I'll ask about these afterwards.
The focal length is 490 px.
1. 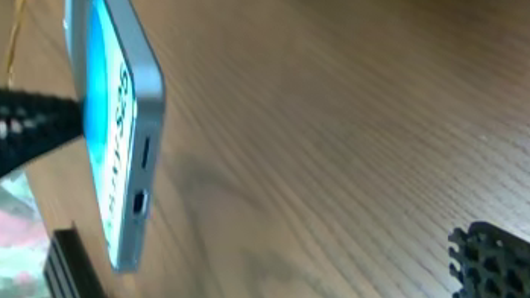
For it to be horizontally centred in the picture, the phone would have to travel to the right.
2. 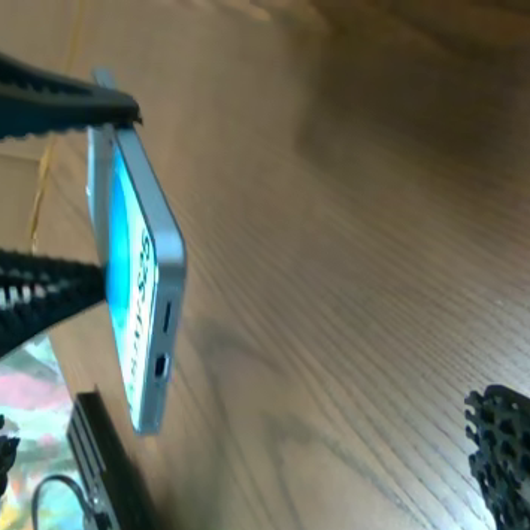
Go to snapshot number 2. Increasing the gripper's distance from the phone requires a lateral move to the right.
